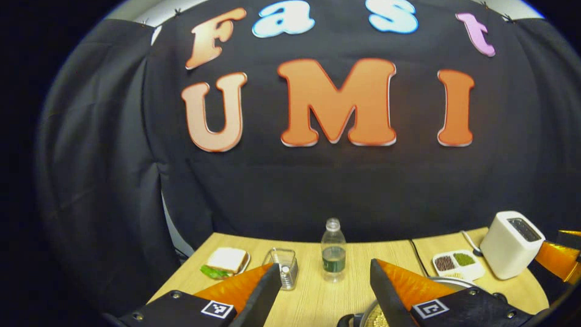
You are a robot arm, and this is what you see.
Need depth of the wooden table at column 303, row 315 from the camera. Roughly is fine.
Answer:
14 inches
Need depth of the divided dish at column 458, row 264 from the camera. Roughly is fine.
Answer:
13 inches
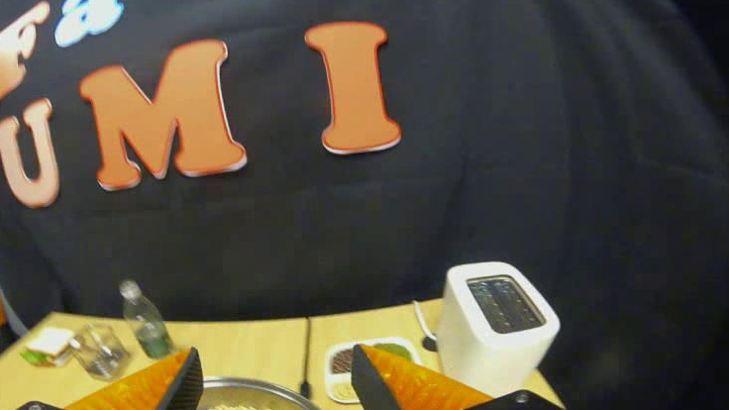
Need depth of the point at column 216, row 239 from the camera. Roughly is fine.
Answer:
25 inches
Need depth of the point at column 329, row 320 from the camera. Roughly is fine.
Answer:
26 inches
